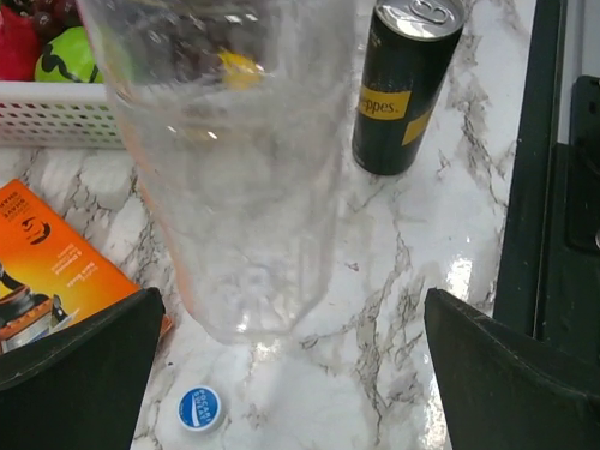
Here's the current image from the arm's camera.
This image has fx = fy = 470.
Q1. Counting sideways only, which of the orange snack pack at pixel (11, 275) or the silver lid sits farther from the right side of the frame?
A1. The orange snack pack.

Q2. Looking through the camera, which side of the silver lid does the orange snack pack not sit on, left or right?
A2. Right.

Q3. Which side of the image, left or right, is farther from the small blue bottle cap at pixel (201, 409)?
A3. Right.

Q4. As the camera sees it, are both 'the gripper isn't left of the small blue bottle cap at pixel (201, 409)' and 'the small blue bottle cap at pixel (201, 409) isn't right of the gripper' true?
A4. Yes.

